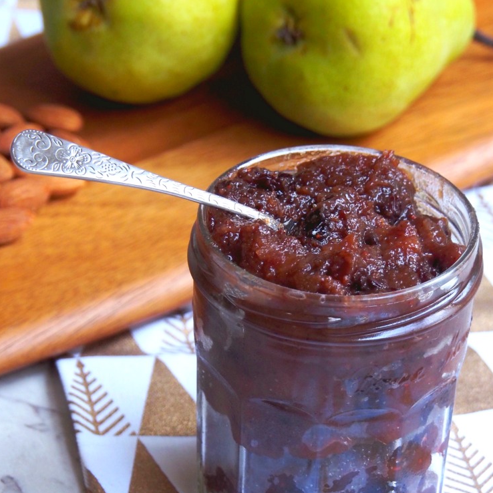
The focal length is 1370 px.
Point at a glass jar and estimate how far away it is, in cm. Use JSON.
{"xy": [329, 393], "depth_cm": 35.6}
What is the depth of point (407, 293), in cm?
34.4
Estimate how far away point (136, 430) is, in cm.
42.9
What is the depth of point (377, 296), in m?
0.341
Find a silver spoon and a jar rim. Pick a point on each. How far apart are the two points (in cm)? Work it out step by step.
Silver spoon: pixel (113, 173), depth ~ 37.1 cm
Jar rim: pixel (342, 300), depth ~ 34.0 cm
Difference across the image ~ 7.0 cm
Depth difference = 37.1 - 34.0 = 3.1 cm
Straight-line distance = sqrt(difference across the image**2 + depth difference**2) = sqrt(7.0**2 + 3.1**2) = 7.7 cm
